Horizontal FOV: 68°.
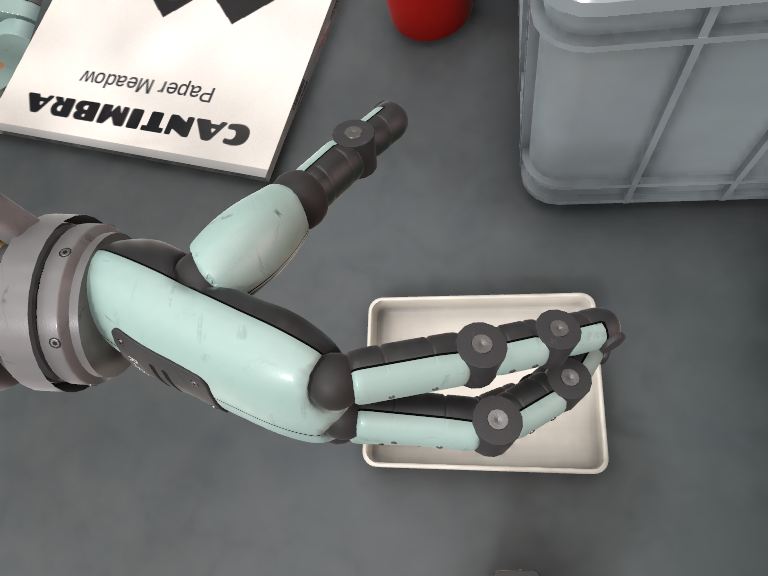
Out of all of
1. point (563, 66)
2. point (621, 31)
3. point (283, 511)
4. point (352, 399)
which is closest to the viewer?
point (352, 399)

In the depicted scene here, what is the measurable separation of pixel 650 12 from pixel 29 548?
1.772 ft

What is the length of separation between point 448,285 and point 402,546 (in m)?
0.190

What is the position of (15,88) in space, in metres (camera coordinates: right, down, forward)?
(-0.375, -0.203, 0.580)

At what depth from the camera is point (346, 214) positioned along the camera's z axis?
47.8 cm

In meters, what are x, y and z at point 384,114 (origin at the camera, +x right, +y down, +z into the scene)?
(0.000, -0.070, 0.229)

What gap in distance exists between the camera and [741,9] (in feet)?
0.829

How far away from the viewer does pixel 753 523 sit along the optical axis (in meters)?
0.355

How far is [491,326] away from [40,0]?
0.733 meters

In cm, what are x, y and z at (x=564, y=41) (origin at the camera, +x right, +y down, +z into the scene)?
(8.7, -11.9, 27.5)

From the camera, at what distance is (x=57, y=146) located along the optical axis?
0.563 m

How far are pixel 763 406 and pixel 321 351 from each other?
1.126ft

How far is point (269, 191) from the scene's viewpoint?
0.197 meters

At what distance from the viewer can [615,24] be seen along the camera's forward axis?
0.870 ft

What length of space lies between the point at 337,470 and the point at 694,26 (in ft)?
1.129

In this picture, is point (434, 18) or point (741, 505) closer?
point (741, 505)

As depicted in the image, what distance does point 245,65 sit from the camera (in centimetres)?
53.1

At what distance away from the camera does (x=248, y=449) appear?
431mm

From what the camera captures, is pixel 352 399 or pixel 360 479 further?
pixel 360 479

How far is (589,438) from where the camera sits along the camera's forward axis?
1.265ft

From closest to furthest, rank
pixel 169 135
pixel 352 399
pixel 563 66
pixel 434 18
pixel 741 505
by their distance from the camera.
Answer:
pixel 352 399 → pixel 563 66 → pixel 741 505 → pixel 434 18 → pixel 169 135

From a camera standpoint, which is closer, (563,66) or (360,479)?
(563,66)

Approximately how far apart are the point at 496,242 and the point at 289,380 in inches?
12.17
